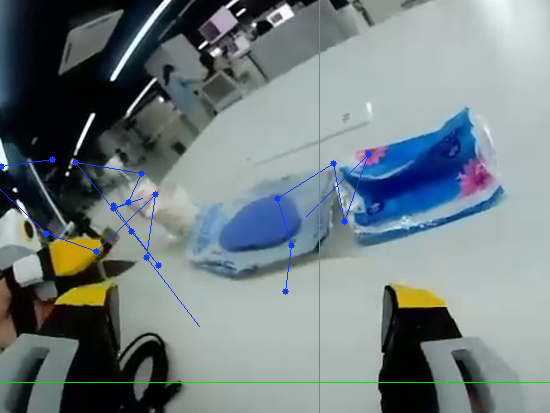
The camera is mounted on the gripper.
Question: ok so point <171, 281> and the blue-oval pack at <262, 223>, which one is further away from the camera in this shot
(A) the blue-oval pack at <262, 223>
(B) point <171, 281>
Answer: B

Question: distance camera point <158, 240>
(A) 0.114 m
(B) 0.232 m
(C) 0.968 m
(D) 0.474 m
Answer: D

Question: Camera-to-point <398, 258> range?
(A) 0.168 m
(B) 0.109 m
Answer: A

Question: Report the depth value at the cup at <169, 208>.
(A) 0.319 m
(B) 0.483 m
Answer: A

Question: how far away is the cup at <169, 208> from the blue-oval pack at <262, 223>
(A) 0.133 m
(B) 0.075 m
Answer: A

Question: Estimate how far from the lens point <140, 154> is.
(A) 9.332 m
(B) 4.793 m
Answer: B

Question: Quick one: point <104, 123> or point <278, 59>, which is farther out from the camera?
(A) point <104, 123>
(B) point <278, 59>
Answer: A

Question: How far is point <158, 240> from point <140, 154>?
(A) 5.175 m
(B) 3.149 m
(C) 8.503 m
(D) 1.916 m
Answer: A

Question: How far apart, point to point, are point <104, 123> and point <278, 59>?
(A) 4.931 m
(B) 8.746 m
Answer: A

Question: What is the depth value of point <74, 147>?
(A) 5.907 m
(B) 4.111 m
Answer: B

